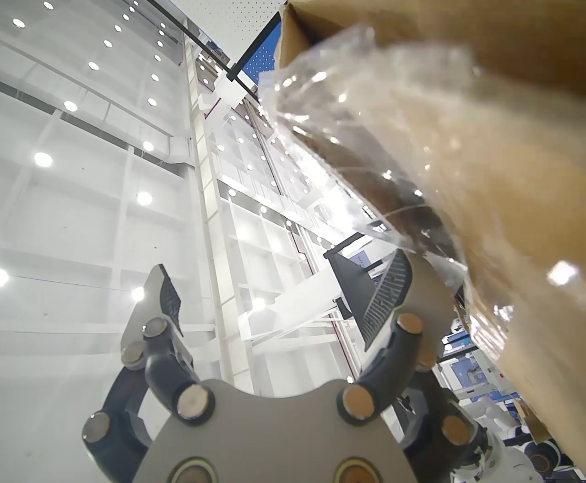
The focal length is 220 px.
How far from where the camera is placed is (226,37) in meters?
1.566

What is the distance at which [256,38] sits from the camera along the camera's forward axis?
5.265ft

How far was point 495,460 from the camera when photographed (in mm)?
268

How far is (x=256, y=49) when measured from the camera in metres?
1.659

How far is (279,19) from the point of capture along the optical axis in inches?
60.51
